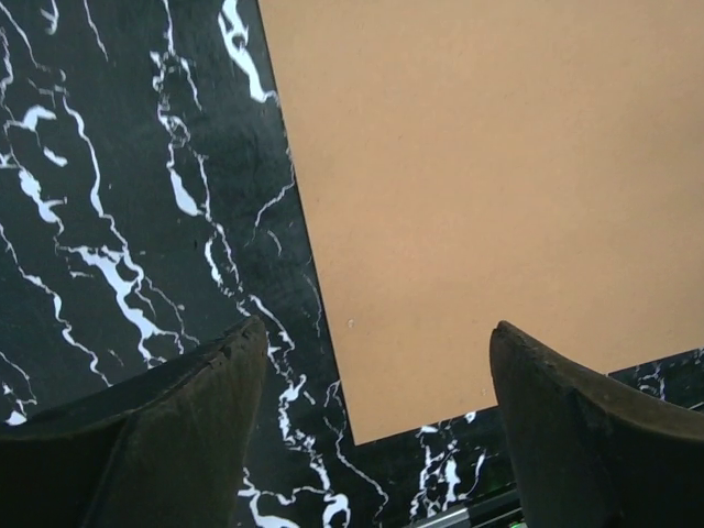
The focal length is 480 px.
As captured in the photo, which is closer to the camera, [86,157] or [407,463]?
[86,157]

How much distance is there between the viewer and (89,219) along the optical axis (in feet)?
0.869

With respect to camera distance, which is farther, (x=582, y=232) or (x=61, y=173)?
(x=582, y=232)

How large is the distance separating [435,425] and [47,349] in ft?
0.814

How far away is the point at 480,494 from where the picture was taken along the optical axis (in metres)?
0.359

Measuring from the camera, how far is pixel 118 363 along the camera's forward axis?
11.40 inches

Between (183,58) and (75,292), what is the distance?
5.55 inches

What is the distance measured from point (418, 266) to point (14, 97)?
230 mm

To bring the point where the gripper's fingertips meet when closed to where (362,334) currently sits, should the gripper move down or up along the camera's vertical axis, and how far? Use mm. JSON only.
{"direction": "down", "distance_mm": 26}

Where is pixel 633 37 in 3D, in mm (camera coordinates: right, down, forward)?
(170, -137, 275)

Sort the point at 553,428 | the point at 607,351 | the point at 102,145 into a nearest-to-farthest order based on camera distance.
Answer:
1. the point at 553,428
2. the point at 102,145
3. the point at 607,351

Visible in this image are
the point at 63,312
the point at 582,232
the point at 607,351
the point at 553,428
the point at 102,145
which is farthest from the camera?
the point at 607,351

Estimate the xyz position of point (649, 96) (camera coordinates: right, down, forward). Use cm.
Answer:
(18.8, -10.6, 28.6)

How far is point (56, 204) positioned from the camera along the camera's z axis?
0.260 m

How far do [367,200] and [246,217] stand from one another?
0.070 metres

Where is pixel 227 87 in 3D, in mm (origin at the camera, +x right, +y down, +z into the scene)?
(-65, -93, 256)

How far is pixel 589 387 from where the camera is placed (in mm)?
86

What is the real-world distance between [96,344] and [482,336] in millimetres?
239

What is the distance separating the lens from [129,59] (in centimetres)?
24.6

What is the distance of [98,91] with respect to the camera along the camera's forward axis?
248 millimetres

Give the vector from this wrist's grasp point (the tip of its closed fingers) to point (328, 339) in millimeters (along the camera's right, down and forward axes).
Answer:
(-22, 29, 155)

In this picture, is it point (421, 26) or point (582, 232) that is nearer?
point (421, 26)

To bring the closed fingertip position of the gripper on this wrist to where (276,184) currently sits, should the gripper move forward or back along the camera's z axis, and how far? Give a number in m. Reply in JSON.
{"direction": "forward", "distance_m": 0.124}

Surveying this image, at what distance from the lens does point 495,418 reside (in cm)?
34.2

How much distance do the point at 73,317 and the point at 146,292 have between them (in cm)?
4.3

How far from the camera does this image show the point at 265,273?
287 millimetres

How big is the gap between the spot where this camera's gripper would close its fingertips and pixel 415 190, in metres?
0.150
